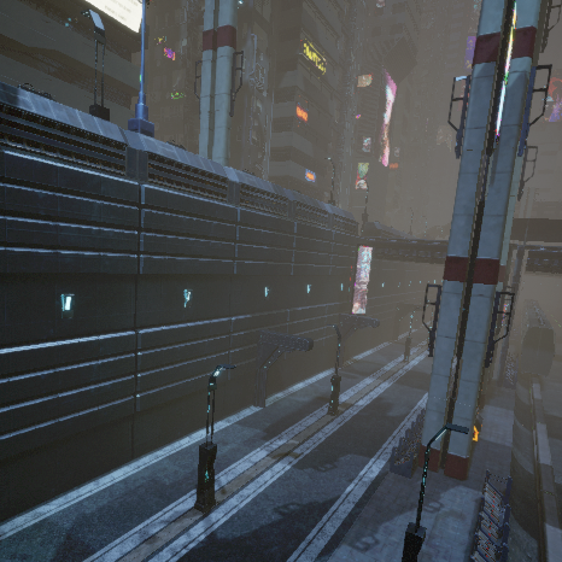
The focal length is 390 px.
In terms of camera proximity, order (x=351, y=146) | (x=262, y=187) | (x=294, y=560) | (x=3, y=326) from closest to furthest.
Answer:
(x=294, y=560)
(x=3, y=326)
(x=262, y=187)
(x=351, y=146)

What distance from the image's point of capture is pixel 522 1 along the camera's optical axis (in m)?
15.5

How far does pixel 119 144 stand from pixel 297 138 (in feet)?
99.3

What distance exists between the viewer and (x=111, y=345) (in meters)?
15.6

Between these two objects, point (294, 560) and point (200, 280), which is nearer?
point (294, 560)

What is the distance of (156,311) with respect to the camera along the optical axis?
17518mm

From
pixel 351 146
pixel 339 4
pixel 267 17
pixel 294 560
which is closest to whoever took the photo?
pixel 294 560

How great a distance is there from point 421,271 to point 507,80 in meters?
45.4

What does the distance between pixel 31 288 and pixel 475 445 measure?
22.2 metres

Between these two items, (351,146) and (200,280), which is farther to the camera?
(351,146)

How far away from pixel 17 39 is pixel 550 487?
35.8 metres

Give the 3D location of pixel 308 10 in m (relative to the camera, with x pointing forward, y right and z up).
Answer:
(43.24, 3.07, 28.19)

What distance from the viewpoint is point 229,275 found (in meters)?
21.2

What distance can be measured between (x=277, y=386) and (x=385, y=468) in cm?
1087

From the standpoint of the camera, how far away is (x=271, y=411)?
23.4 metres

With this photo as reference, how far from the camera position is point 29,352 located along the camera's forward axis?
13.1m

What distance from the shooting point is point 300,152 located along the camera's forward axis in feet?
146

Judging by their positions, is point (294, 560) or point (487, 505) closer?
point (294, 560)

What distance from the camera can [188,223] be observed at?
18419 millimetres

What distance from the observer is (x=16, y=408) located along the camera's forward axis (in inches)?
507

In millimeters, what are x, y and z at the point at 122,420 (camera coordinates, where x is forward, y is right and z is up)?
(16480, -6705, -6002)

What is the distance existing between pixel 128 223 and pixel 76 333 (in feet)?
15.1

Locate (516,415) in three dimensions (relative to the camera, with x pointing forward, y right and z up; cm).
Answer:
(2623, 1723, -985)
